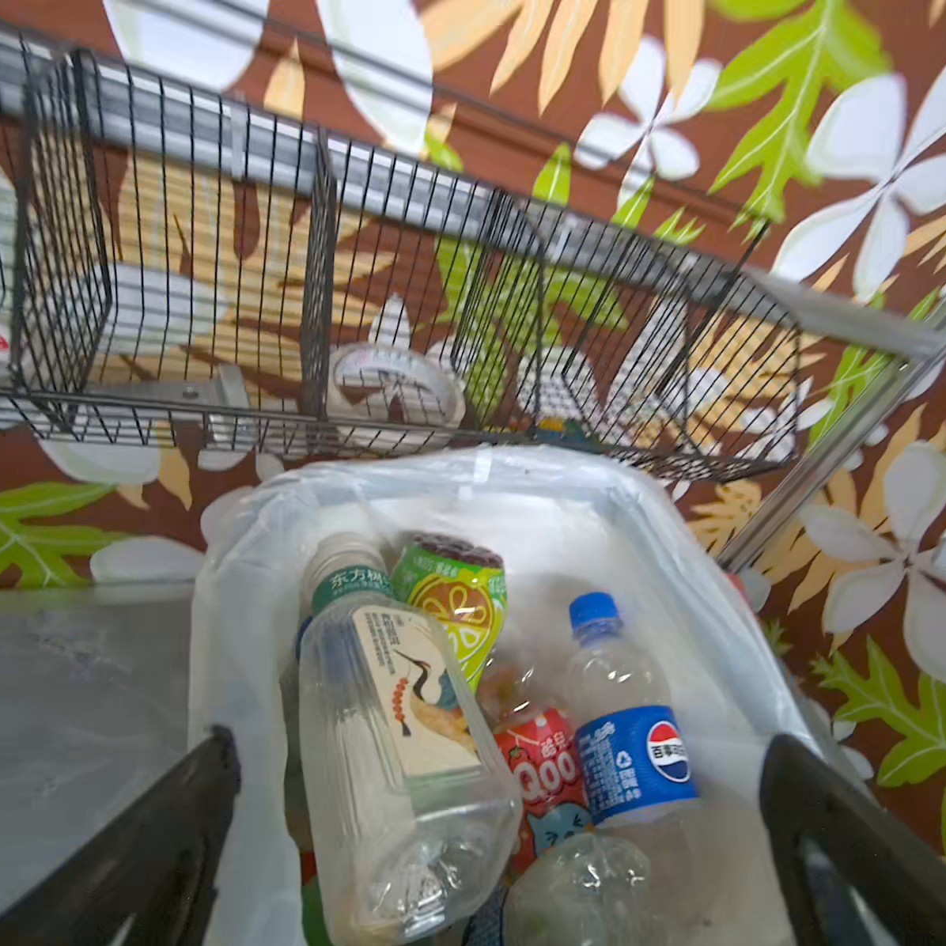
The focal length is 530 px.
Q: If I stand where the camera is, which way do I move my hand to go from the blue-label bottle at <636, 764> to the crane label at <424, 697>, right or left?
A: left
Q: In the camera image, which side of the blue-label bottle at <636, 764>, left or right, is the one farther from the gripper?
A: right
